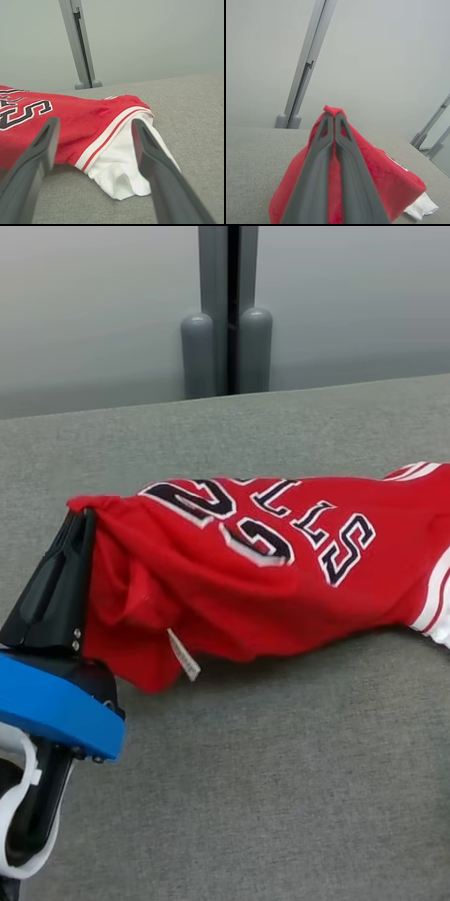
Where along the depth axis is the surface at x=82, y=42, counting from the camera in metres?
The surface at x=82, y=42 sits about 0.647 m away.
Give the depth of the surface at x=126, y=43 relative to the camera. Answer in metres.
Approximately 0.632 m.
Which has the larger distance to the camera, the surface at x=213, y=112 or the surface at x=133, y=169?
I think the surface at x=213, y=112.
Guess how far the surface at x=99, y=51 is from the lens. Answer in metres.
0.648 m, roughly.
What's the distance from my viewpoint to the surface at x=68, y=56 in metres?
Maybe 0.657 m.
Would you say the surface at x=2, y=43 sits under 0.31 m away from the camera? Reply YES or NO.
NO
